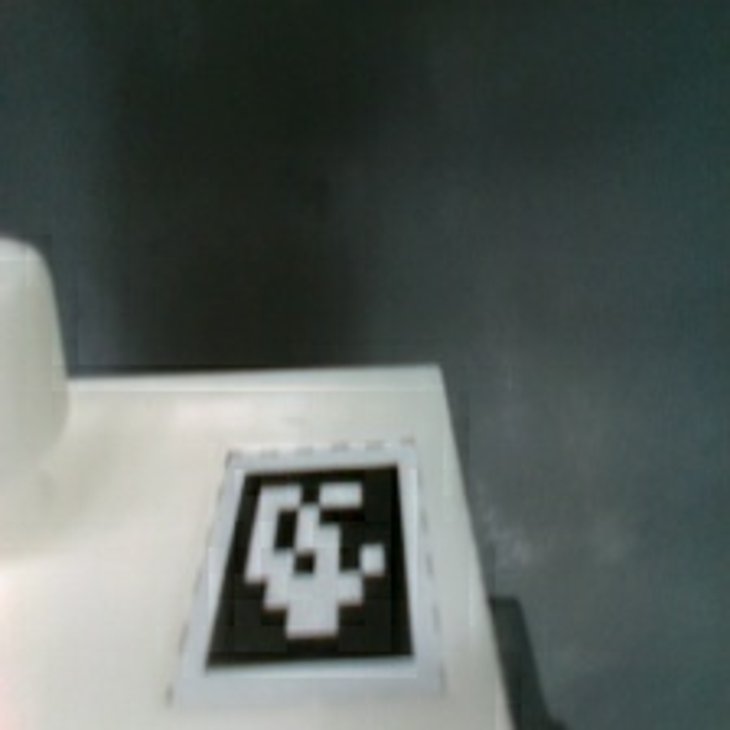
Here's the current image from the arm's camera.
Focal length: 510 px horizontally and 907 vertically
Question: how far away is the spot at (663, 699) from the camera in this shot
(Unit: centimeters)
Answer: 16.8 centimeters

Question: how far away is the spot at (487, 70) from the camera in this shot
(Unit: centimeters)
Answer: 12.6 centimeters

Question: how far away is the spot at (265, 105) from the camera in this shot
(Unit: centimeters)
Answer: 12.8 centimeters

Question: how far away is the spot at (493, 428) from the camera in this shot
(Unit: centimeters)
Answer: 14.8 centimeters

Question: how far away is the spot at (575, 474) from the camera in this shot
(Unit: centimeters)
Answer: 15.1 centimeters

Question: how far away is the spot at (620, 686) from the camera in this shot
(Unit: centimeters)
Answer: 16.7 centimeters

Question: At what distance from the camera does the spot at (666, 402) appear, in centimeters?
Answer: 14.6 centimeters

